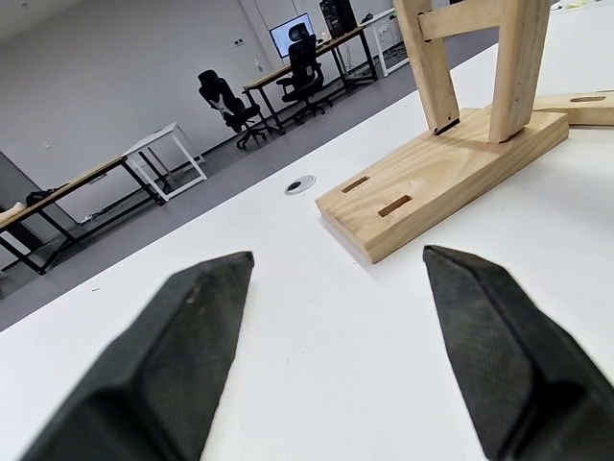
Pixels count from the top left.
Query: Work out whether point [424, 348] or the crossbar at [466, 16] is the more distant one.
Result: the crossbar at [466, 16]
